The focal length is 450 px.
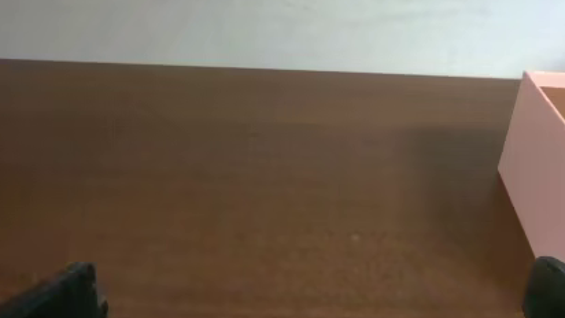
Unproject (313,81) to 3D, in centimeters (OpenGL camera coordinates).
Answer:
(4.2, 10.3, -58.7)

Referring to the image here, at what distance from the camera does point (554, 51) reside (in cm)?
55.5

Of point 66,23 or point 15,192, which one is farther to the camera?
point 66,23

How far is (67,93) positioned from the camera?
57.1 centimetres

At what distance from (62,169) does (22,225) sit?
0.076m

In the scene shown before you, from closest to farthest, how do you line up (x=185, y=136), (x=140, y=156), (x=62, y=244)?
(x=62, y=244) < (x=140, y=156) < (x=185, y=136)

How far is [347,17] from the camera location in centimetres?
56.8

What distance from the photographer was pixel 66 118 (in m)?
0.516

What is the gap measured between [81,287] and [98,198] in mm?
327

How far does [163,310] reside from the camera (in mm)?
300

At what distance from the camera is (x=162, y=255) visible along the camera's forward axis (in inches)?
13.39

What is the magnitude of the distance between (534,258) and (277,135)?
0.267m

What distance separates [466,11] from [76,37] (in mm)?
535

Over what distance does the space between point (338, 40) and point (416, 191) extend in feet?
0.906

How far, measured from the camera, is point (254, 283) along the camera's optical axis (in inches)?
12.39

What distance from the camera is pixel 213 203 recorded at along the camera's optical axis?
1.271 feet

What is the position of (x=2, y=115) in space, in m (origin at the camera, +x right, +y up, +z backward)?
(-0.317, 0.050, -0.526)

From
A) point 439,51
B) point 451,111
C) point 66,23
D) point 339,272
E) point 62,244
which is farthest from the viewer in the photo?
point 66,23

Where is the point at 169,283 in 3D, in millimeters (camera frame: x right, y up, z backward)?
(-76, -84, -318)

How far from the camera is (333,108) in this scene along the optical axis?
0.523m

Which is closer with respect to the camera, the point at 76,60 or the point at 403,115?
the point at 403,115

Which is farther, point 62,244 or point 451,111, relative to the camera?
point 451,111

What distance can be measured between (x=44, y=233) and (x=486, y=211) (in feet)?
1.164
